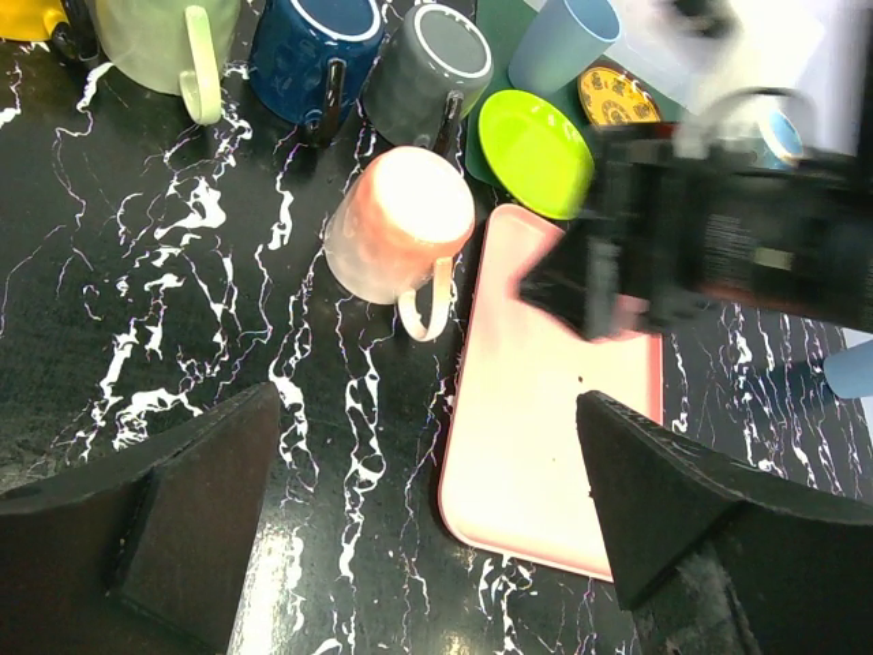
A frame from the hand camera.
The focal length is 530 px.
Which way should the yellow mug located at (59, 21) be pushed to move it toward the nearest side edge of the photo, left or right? left
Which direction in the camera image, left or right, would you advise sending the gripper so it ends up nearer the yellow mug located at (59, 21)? left
